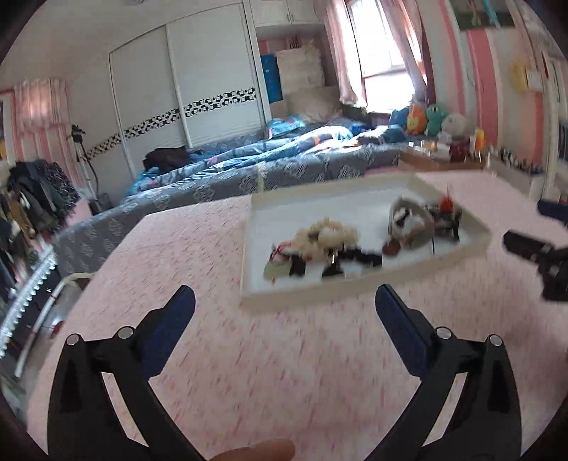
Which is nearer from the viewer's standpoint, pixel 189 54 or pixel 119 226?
pixel 119 226

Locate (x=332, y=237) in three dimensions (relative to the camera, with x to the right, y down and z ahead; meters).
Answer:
(0.059, 0.014, 0.260)

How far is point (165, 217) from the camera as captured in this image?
467 mm

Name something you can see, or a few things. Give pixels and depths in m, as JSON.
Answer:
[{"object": "shallow white tray", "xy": [353, 287], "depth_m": 0.198}]

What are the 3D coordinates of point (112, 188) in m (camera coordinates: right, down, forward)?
(-2.551, -0.563, 2.486)

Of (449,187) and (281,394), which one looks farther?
(449,187)

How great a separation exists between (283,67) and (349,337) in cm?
291.5

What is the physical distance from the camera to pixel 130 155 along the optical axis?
7.724 feet

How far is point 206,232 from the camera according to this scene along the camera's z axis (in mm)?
375

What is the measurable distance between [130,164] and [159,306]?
307.0cm

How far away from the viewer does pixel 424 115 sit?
1048 millimetres

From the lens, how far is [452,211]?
0.238 m

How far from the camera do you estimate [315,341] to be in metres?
0.174

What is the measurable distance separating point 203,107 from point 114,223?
6.887 ft

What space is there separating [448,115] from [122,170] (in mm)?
3584

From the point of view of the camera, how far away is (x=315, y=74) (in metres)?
2.242

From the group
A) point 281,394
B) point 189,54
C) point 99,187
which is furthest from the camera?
point 99,187

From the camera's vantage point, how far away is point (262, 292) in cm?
19.3
